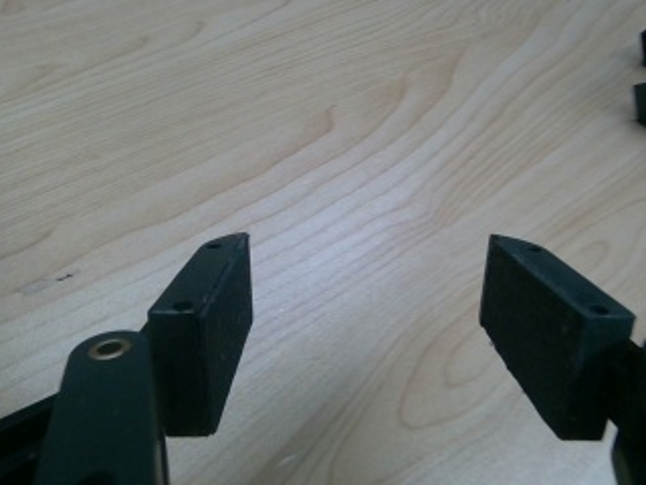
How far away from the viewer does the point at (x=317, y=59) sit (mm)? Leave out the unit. 240
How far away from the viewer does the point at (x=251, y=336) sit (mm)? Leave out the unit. 147
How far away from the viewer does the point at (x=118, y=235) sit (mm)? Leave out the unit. 162
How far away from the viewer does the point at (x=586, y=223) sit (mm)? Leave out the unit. 197
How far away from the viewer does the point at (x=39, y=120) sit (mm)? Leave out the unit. 190
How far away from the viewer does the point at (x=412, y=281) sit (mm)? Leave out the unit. 168
